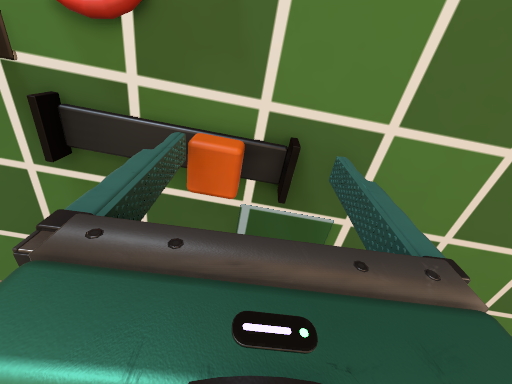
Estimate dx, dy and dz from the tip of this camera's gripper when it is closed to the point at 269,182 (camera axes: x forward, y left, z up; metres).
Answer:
(0.062, -0.012, -0.019)

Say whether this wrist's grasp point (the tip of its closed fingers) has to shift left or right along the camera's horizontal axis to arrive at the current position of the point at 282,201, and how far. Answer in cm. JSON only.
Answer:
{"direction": "right", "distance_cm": 2.5}

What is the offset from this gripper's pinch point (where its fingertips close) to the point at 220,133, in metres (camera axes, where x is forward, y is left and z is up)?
(0.043, 0.041, 0.032)

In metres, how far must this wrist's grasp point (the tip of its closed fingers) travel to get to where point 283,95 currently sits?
0.07

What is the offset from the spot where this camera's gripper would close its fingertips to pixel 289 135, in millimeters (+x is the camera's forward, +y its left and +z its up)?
(42, -31, 30)

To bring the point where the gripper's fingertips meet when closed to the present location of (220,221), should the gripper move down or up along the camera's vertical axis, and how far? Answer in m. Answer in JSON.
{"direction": "down", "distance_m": 0.068}

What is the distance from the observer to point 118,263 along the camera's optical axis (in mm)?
63

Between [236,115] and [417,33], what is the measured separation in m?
0.17

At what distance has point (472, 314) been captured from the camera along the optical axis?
0.212ft

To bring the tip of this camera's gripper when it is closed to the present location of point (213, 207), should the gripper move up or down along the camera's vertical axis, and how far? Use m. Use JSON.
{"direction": "down", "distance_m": 0.049}

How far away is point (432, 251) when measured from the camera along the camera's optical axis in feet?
0.34

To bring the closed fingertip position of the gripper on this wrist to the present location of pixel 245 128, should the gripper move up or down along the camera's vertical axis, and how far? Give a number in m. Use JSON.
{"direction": "up", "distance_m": 0.037}

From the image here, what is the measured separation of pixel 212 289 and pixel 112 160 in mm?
271

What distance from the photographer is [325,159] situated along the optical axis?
0.851ft

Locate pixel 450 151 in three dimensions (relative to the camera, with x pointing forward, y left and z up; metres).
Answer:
(0.248, -0.204, 0.043)

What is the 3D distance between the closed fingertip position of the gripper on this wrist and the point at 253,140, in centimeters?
5.0

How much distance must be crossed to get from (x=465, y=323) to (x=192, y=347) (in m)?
0.07

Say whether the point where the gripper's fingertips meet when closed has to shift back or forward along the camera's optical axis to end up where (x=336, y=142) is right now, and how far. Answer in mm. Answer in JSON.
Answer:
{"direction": "forward", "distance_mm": 43}

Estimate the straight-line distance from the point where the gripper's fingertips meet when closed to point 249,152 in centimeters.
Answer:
4.8

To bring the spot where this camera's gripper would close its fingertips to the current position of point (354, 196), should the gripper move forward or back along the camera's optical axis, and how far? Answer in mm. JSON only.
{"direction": "back", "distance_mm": 45}
